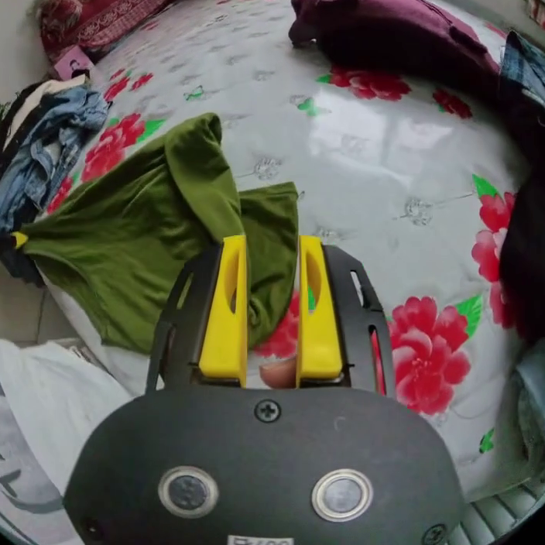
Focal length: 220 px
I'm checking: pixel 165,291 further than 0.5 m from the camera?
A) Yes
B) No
B
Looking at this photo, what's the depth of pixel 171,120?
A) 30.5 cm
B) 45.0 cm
A
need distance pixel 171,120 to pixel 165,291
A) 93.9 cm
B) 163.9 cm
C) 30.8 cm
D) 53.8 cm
C
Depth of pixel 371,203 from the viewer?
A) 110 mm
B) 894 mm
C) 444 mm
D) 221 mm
D
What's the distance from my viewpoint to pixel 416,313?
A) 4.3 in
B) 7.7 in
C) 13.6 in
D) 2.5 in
B
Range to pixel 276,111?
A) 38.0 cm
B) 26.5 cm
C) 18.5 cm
B
